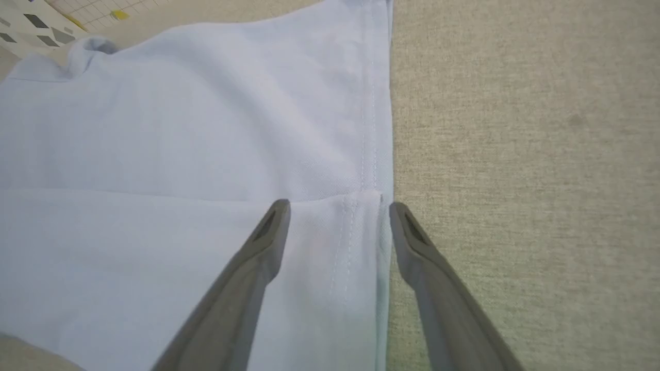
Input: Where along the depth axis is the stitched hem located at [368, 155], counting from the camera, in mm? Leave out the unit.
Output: 132
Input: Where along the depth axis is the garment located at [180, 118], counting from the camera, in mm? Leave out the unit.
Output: 189
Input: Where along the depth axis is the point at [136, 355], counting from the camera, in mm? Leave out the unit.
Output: 138
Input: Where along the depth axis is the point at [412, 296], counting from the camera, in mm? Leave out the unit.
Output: 108
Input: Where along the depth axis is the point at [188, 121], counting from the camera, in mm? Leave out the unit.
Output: 186
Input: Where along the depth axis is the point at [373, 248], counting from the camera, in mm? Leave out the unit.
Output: 111
